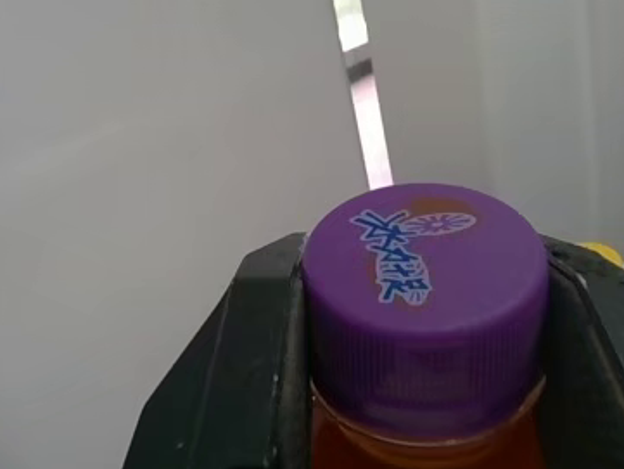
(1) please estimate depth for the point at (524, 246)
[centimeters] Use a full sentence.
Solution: The camera sees the point at (524, 246) at a depth of 8.4 centimeters.
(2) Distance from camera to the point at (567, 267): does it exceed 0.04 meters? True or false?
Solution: true
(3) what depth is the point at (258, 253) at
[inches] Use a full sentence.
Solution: The point at (258, 253) is at a depth of 3.5 inches.
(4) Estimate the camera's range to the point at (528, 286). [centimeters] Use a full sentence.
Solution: Seen from the camera, the point at (528, 286) lies at a depth of 7.7 centimeters.
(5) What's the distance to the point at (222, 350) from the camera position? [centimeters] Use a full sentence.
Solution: Relative to the camera, the point at (222, 350) sits at a depth of 7.0 centimeters.
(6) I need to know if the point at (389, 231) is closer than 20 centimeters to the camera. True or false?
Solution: true
